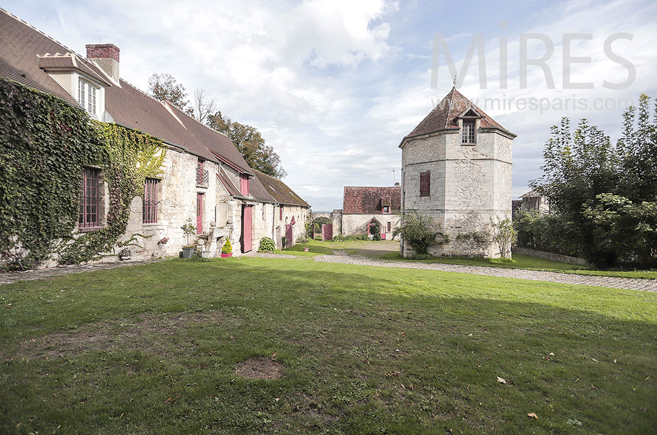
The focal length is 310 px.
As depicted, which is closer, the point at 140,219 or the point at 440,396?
the point at 440,396

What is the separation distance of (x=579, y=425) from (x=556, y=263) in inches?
744

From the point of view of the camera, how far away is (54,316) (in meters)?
4.76

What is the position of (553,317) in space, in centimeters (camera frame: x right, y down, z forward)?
(424, 189, 583)

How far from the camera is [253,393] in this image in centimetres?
305

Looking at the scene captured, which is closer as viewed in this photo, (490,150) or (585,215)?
(585,215)

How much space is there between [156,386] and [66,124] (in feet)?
29.0

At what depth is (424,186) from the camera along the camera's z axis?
59.3ft

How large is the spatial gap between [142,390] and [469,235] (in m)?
17.0

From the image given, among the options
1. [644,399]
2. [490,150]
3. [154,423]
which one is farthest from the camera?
[490,150]

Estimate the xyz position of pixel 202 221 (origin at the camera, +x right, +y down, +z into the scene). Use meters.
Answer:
(-6.26, 0.18, 15.31)

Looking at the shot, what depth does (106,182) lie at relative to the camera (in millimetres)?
9953

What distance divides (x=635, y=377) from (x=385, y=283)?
18.3 feet

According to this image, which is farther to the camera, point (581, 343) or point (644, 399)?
point (581, 343)

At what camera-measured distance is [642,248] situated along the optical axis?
474 inches

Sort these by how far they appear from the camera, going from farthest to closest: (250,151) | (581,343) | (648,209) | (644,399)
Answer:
1. (250,151)
2. (648,209)
3. (581,343)
4. (644,399)

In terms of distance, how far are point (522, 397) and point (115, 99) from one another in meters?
15.3

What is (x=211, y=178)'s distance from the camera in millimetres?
15859

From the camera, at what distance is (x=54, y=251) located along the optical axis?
8.49 meters

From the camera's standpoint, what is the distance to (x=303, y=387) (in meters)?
3.22

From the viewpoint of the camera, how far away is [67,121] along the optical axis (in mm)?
8547

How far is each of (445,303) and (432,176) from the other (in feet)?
40.5

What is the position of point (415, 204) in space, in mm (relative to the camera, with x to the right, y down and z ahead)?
(5199, -765, 18469)
